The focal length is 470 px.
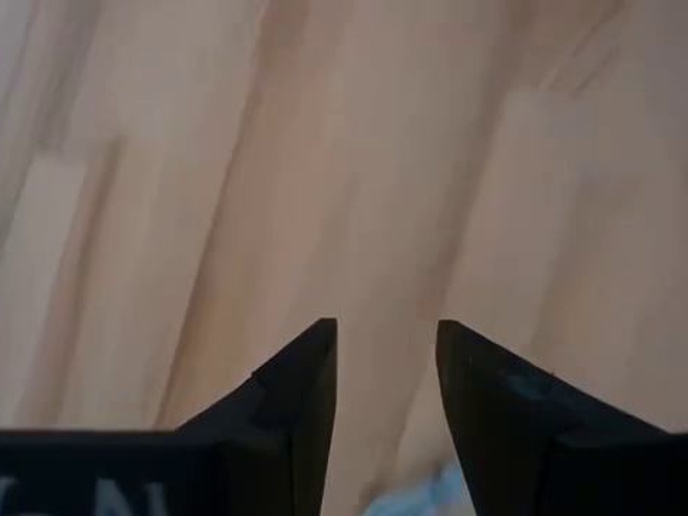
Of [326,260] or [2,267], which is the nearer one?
[326,260]

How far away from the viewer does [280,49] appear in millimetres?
267

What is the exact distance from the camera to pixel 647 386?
0.23 metres

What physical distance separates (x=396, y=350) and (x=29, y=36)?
0.984 feet

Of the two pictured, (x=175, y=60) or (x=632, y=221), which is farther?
(x=175, y=60)

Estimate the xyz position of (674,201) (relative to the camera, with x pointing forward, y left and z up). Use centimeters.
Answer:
(22.9, -16.6, 2.8)

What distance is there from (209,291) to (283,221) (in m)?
0.06

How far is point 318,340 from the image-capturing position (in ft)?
0.30

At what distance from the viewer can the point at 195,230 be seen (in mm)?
271

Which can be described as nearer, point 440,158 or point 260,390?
point 260,390

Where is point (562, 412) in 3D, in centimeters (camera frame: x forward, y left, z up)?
(6.3, -3.0, -2.1)

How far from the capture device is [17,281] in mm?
289

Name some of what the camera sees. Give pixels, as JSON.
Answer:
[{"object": "pale blue scrap", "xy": [414, 496]}]

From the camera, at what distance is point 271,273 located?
262 millimetres

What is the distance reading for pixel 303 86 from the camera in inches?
10.37

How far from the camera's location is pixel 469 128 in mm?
247

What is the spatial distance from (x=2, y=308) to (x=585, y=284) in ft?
1.12

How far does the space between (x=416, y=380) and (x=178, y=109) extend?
20.7 cm
